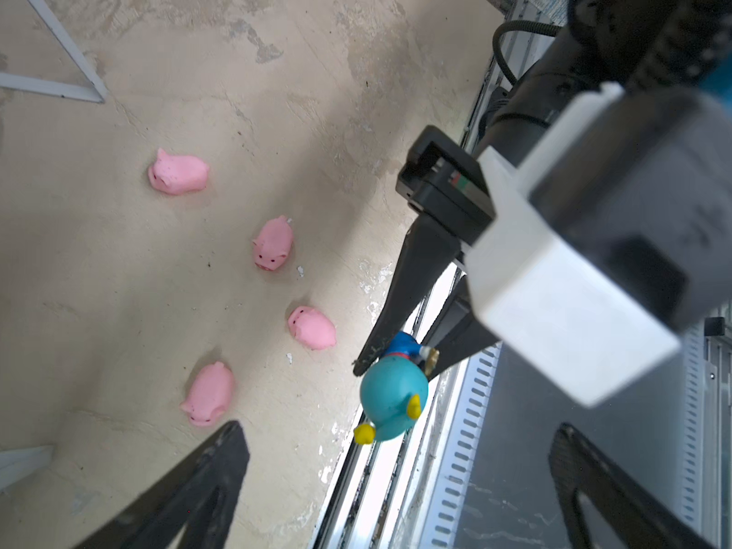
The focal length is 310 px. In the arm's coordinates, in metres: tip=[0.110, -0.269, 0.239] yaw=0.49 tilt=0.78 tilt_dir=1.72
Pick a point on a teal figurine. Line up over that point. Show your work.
Teal figurine: pixel (392, 395)
Going straight down, the gripper lands at: (376, 422)
Gap right in the picture ~ 0.005 m
Gap up in the picture ~ 0.010 m
Picture right, in the arm's axes = (cos(yaw), sin(yaw)) = (cos(0.49), sin(0.49)) = (0.882, 0.471)
Picture up, in the arm's axes = (-sin(yaw), cos(yaw)) = (-0.471, 0.882)
Move = gap right * picture right + gap up * picture up = 0.005 * (0.882, 0.471) + 0.010 * (-0.471, 0.882) = (0.000, 0.011) m
New position = tip + move = (0.110, -0.269) + (0.000, 0.011) = (0.110, -0.258) m
Length of the move = sqrt(0.000**2 + 0.011**2) = 0.011 m
Lined up to begin with (within 0.02 m)? 0.011 < 0.02, so yes
